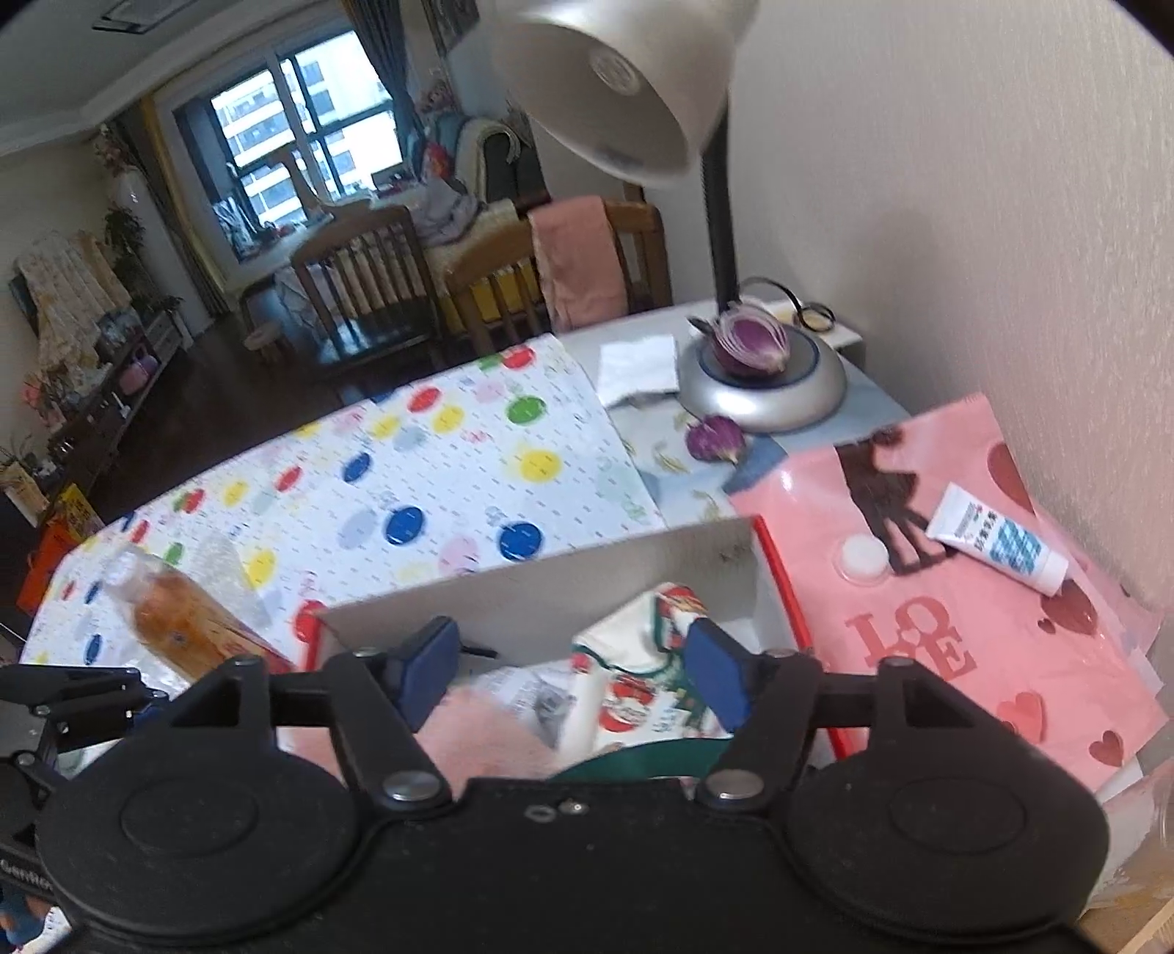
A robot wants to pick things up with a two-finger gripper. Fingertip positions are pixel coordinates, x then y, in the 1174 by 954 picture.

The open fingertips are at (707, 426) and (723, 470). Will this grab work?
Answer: Yes

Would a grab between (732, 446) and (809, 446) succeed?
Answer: No

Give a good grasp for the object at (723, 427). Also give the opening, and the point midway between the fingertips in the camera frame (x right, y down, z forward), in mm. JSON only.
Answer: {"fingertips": [[677, 442], [754, 441]], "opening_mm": 67, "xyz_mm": [119, -49, 458]}

